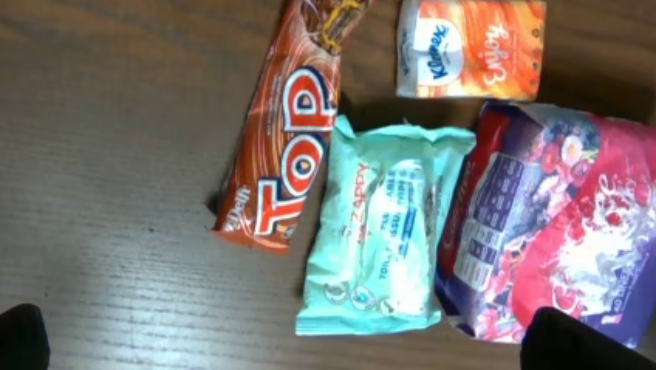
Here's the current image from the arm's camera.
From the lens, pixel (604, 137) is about 264 millimeters away.
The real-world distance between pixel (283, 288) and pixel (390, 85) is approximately 134 millimeters.
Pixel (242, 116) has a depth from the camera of 264 millimeters.
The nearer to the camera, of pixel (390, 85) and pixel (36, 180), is pixel (36, 180).
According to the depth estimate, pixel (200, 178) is 267 millimeters from the camera.
